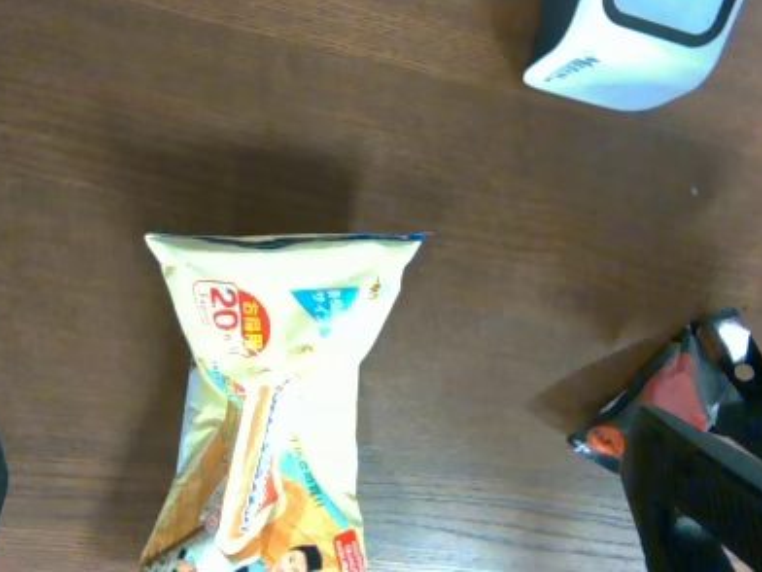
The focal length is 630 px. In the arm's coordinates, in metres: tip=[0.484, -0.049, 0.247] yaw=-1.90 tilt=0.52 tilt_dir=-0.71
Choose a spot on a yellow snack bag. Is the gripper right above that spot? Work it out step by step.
Yellow snack bag: pixel (284, 298)
Going straight down, the gripper lands at: (229, 310)
Error right in the picture ≈ 0.025 m
Error up in the picture ≈ 0.004 m
Picture right, in the arm's axes = (cos(yaw), sin(yaw)) = (cos(-1.90), sin(-1.90)) = (-0.323, -0.946)
Picture up, in the arm's axes = (-sin(yaw), cos(yaw)) = (0.946, -0.323)
Move = error right × picture right + error up × picture up = 0.025 × (-0.323, -0.946) + 0.004 × (0.946, -0.323) = (-0.004, -0.025) m
Goal = tip + move = (0.484, -0.049) + (-0.004, -0.025) = (0.480, -0.074) m
Distance to move = √((-0.004)² + (-0.025)²) = 0.025 m
Lined up (within 0.02 m)? 0.025 ≥ 0.02, so no
